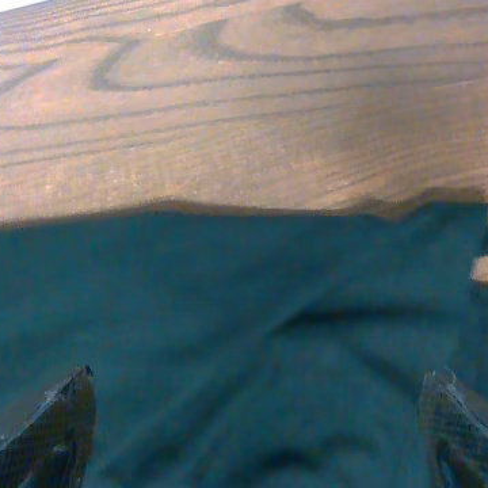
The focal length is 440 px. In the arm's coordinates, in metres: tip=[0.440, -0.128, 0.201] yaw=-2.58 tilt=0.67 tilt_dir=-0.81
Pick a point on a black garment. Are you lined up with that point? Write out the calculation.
Black garment: at (259, 327)
Spot straight below the gripper: (305, 364)
Error right in the image ≈ -0.032 m
Error up in the image ≈ 0.024 m
Image right, in the arm's axes = (cos(yaw), sin(yaw)) = (cos(-2.58), sin(-2.58)) = (-0.846, -0.533)
Image up, in the arm's axes = (-sin(yaw), cos(yaw)) = (0.533, -0.846)
Move = error right × image right + error up × image up = -0.032 × (-0.846, -0.533) + 0.024 × (0.533, -0.846) = (0.040, -0.003) m
Target = tip + move = (0.440, -0.128) + (0.040, -0.003) = (0.480, -0.131) m
Length of the move = √(0.040² + (-0.003)²) = 0.040 m
Lined up (within 0.02 m)? 0.040 ≥ 0.02, so no
